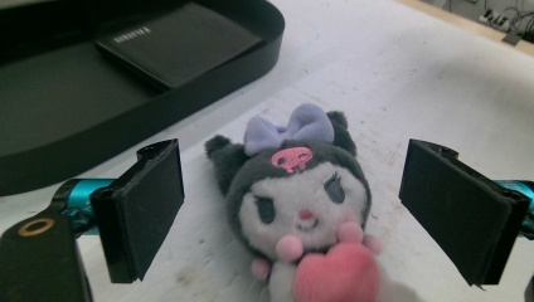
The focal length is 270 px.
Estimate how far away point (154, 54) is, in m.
0.22
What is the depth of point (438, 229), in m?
0.08
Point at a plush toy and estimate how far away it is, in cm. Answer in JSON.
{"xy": [294, 185], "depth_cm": 11.3}
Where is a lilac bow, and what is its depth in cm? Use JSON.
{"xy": [309, 125], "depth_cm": 14.0}
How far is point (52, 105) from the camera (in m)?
0.19
